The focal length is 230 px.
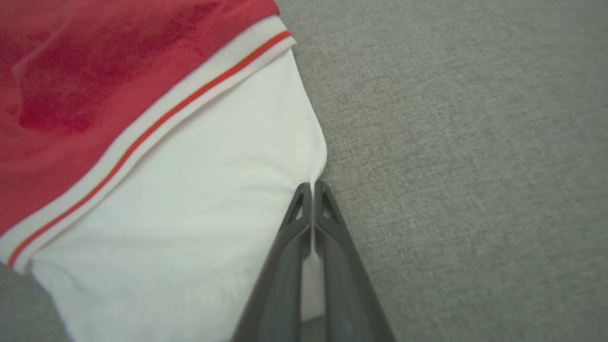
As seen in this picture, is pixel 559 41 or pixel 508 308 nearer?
pixel 508 308

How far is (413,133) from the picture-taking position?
0.099 m

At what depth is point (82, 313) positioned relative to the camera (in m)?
0.079

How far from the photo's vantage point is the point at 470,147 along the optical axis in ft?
0.311

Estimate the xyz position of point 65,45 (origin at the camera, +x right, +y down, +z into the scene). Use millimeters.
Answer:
(-104, -54, 96)

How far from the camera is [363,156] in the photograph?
0.320 feet

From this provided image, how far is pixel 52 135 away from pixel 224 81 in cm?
8.0

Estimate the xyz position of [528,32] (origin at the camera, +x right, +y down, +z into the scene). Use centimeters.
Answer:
(11.7, -7.2, 11.7)

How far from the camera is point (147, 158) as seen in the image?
0.339 ft

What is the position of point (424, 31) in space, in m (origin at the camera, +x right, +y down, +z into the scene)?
(0.066, -0.076, 0.126)

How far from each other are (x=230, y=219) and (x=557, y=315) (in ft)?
0.391

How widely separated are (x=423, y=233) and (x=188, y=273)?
8.7 cm

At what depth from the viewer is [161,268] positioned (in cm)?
8.4

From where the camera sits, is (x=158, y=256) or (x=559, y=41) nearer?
(x=158, y=256)

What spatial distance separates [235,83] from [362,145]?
0.067m

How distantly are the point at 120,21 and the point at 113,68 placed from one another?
20 mm

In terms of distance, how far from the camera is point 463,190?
0.090 m

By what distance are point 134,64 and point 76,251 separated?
82mm

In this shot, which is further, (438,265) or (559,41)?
(559,41)

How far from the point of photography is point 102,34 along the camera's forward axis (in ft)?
0.308

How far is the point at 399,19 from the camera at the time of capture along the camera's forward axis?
13.3 cm
